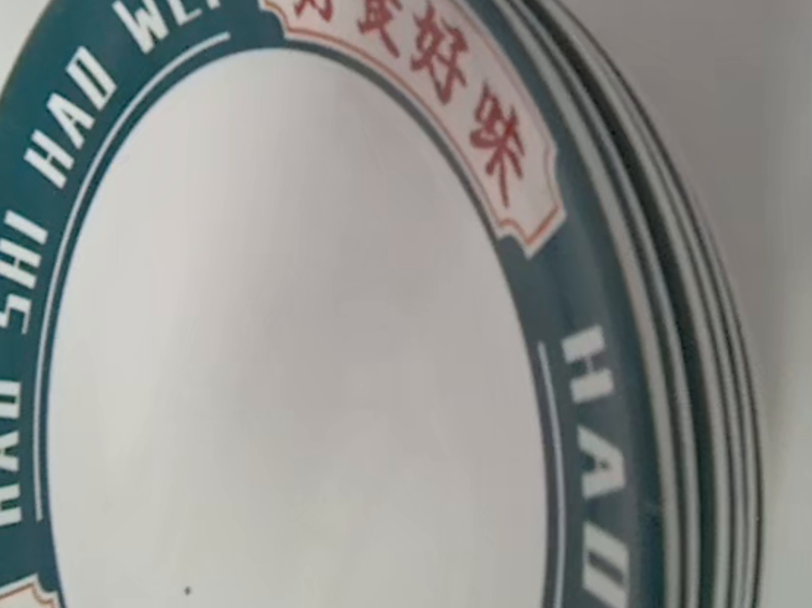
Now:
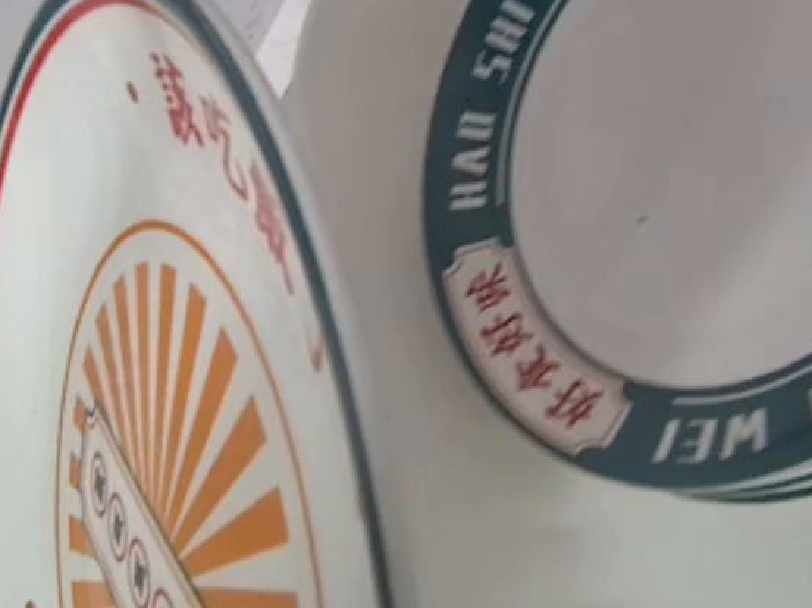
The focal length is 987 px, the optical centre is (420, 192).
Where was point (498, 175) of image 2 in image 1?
[33, 477]
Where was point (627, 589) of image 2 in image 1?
out of view
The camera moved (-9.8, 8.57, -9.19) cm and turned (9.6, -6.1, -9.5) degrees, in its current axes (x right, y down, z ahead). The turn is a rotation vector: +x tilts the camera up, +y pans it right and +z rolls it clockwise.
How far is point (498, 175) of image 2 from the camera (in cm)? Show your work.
In image 1: (33, 477)
Lens distortion: small, but non-square pixels can throw off triangulation
Estimated depth ≈ 30.9 cm
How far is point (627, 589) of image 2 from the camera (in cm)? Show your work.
In image 1: out of view, so can't triangulate
Estimated depth ≈ 27.8 cm
